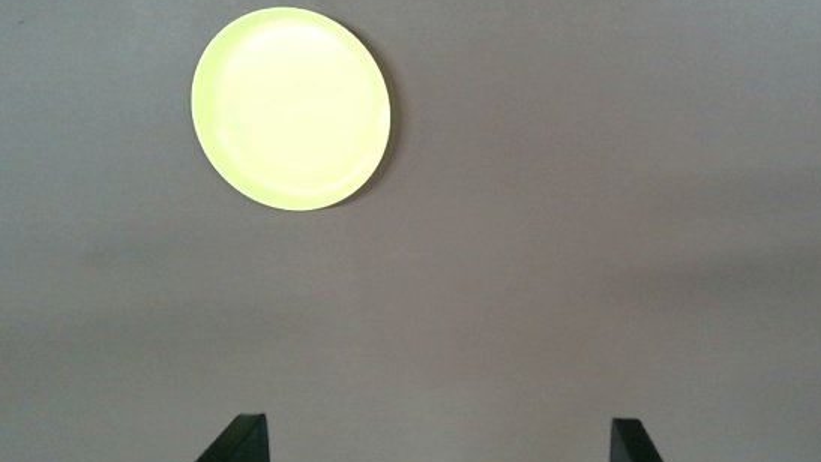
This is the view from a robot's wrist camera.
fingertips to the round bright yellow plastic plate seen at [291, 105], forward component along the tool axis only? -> Still 39.7 cm.
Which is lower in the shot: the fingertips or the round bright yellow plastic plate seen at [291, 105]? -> In the shot, the fingertips appear lower than the round bright yellow plastic plate seen at [291, 105].
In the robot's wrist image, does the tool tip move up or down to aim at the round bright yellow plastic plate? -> I'd say up.
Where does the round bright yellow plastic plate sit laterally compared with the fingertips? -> I'd say 16.5 cm to the left.
